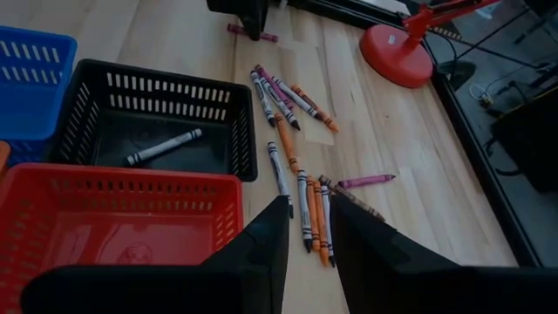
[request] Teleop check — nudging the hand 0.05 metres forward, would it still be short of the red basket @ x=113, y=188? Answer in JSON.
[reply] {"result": true}
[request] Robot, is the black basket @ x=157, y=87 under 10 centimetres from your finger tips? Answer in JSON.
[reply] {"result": false}
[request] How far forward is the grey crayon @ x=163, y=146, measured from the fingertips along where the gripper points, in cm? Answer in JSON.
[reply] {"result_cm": 16.8}
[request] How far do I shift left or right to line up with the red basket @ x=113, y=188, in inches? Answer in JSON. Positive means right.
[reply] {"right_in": -5.5}
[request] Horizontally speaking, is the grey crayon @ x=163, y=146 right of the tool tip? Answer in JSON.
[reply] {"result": false}
